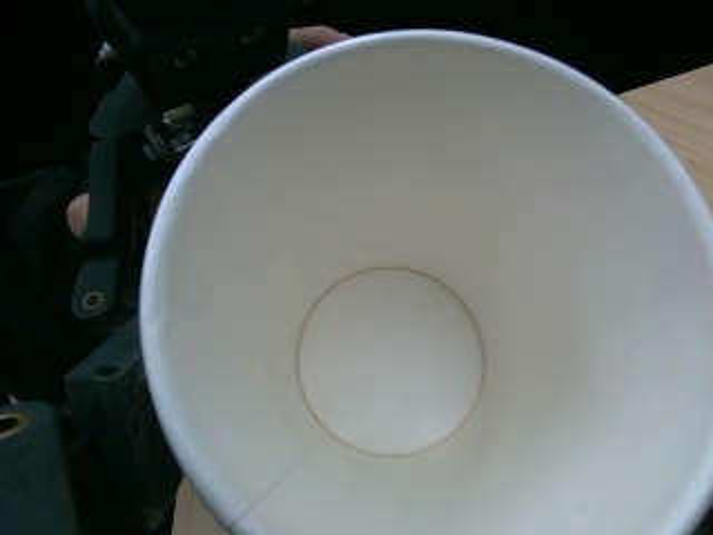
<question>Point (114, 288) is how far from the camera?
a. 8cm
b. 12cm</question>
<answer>b.</answer>
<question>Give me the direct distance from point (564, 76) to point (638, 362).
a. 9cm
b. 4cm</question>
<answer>b.</answer>
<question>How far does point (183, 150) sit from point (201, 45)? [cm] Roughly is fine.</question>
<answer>3cm</answer>
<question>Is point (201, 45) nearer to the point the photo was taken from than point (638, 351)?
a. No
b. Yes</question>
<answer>a.</answer>
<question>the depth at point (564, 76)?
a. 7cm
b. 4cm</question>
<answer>a.</answer>
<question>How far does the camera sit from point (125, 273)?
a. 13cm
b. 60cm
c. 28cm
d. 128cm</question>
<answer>a.</answer>
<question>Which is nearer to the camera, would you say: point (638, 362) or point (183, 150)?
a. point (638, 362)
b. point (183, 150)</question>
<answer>a.</answer>
